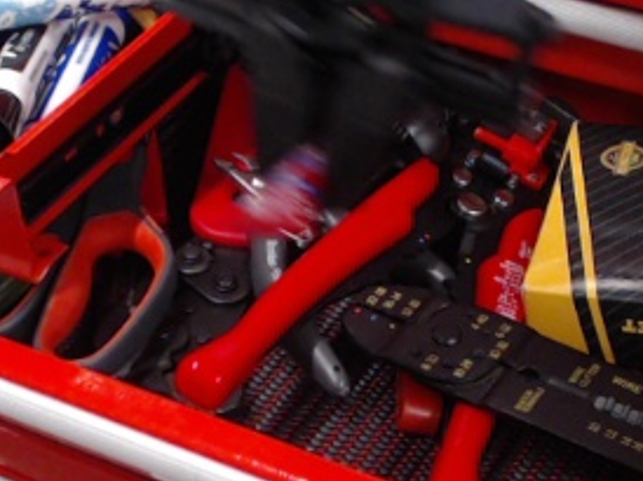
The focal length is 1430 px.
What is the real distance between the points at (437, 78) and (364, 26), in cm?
2.4
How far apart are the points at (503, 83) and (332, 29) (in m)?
0.045
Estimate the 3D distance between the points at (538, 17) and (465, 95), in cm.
2.6
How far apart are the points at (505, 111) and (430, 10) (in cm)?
3.3
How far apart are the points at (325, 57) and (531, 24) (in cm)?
5.4
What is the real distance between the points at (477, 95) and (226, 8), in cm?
6.8
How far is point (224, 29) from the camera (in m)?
0.368
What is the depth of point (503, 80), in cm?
35.8
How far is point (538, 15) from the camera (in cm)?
34.8
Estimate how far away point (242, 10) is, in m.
0.362
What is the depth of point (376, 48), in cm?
35.8
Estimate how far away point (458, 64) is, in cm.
36.0
